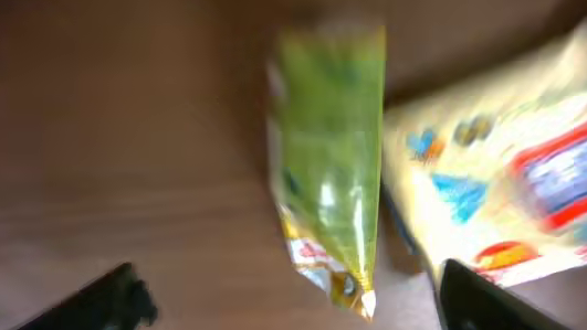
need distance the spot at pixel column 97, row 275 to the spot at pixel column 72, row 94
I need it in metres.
0.101
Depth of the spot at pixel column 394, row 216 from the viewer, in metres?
0.205
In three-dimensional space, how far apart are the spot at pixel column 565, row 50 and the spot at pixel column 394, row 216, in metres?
0.124
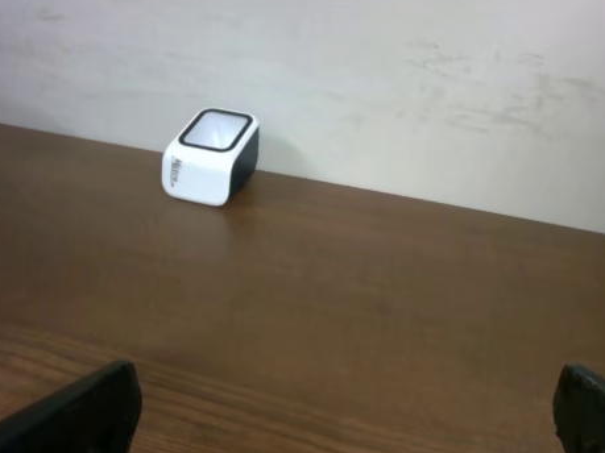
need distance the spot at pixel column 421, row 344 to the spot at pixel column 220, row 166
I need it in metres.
0.314
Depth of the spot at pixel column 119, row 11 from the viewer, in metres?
0.622
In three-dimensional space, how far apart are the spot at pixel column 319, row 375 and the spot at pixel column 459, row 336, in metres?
0.136
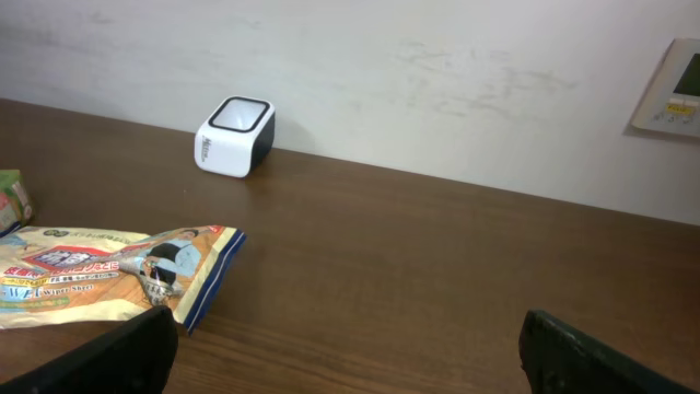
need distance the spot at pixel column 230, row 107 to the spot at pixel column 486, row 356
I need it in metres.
0.495
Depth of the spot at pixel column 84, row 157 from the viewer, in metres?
0.536
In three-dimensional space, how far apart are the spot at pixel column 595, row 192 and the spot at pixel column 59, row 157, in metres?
0.860
